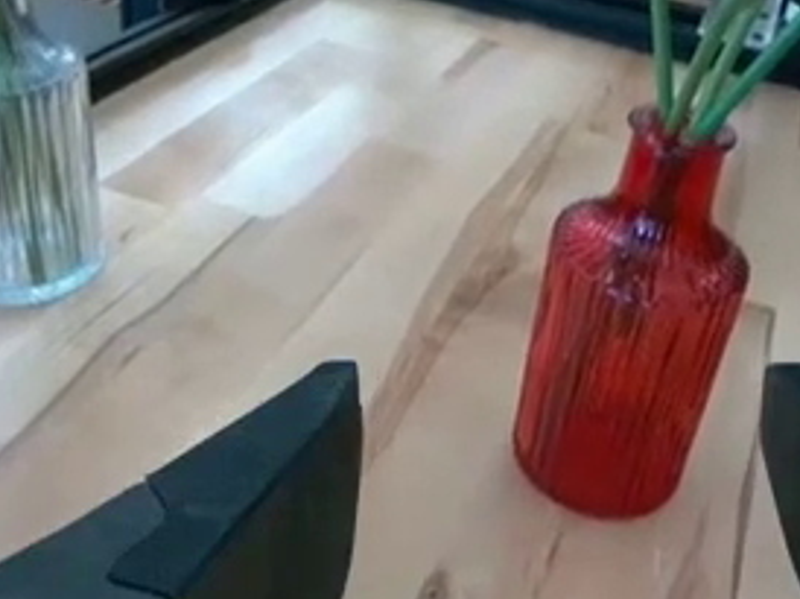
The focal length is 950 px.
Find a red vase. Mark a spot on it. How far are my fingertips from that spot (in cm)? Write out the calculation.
Where the fingertips would meet: pixel (568, 401), depth ≈ 11.0 cm
Red vase: pixel (643, 270), depth ≈ 26.1 cm
Forward = object depth − fingertip depth = 26.1 − 11.0 = 15.1 cm
Right of the fingertips ≈ 3.5 cm
Down from the fingertips ≈ -1.0 cm
Distance = √(forward² + right² + down²) = √(15.1² + 3.5² + (-1.0)²) = 15.5 cm
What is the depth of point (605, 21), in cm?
67.4
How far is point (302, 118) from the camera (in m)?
0.52
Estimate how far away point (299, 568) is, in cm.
8.1
